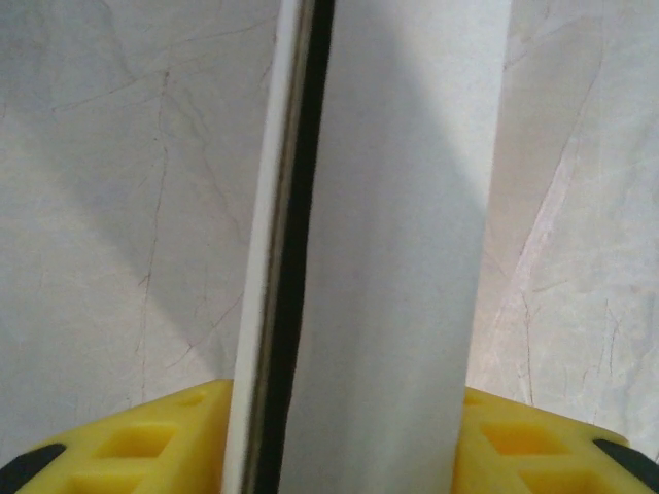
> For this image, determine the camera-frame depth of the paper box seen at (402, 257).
6.3 cm
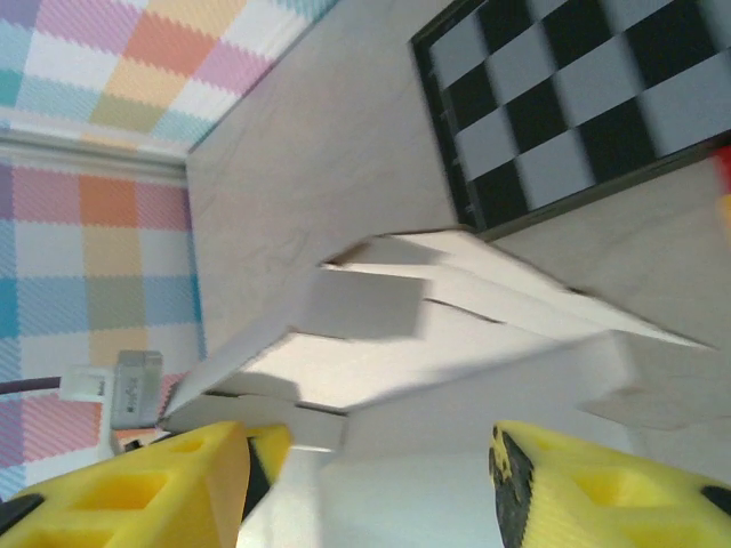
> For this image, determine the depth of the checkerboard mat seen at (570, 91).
28.3 cm
